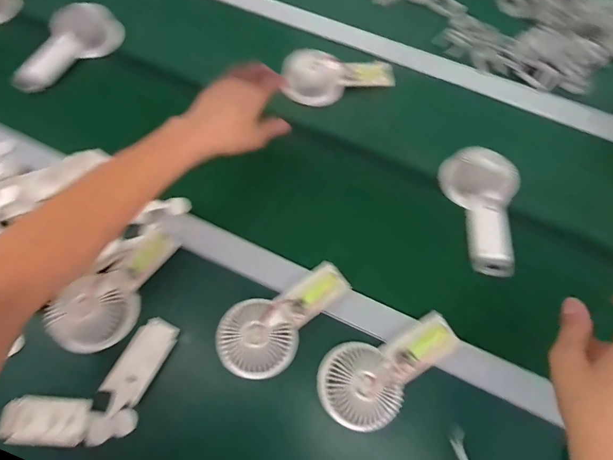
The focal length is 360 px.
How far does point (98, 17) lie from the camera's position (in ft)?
2.009

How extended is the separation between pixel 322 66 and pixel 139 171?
13.66 inches

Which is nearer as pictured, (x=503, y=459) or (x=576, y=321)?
(x=576, y=321)

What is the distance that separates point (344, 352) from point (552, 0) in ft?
2.443

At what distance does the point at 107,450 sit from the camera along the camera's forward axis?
0.497m

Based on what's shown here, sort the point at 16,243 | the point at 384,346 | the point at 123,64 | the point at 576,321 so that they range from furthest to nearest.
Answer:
the point at 123,64 > the point at 384,346 > the point at 576,321 > the point at 16,243

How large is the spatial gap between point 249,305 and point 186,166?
176 millimetres

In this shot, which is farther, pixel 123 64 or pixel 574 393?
pixel 123 64

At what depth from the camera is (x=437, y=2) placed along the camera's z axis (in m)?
0.677

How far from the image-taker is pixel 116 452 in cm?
50.1

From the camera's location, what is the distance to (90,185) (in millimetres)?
332

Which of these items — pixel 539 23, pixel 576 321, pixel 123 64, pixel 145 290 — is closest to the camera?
pixel 576 321

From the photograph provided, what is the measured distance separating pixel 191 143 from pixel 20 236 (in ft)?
0.574

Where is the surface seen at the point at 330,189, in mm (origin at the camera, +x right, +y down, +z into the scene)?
(38, -67, 595)

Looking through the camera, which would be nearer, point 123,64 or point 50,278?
point 50,278

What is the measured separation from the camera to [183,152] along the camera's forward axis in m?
0.382

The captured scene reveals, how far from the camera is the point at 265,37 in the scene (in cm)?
62.9

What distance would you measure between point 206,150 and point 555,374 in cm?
39.1

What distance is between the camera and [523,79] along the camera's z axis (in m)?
0.628

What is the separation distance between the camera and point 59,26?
1.932 ft

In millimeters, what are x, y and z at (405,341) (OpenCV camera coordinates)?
(114, 128, 433)

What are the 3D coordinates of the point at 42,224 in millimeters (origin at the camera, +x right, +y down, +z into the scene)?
(-232, -5, 311)

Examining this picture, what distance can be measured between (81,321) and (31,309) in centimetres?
9.0
